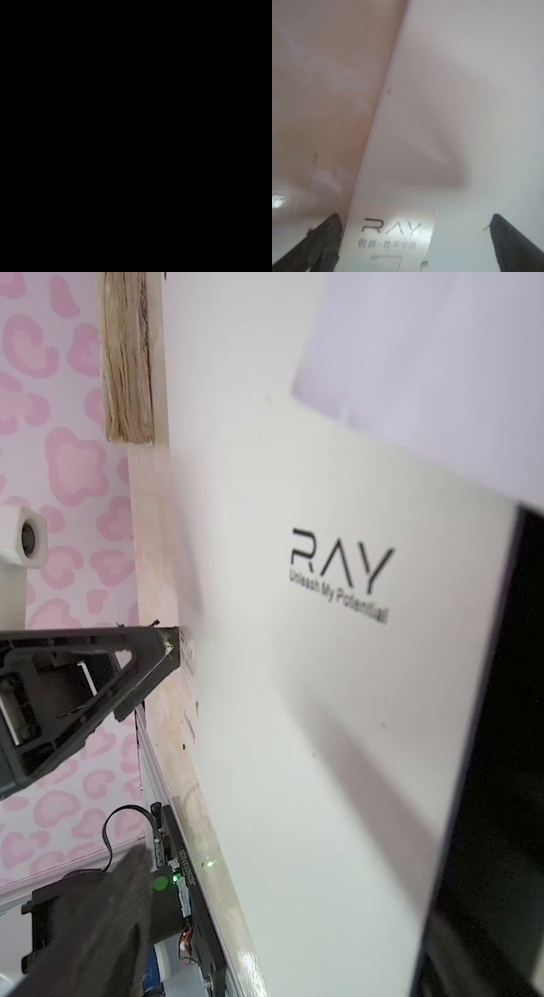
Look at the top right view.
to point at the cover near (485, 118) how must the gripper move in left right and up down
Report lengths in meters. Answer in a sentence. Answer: It needs 0.053 m to the right and 0.049 m up.
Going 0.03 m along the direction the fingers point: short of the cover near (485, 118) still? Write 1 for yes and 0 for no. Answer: 1
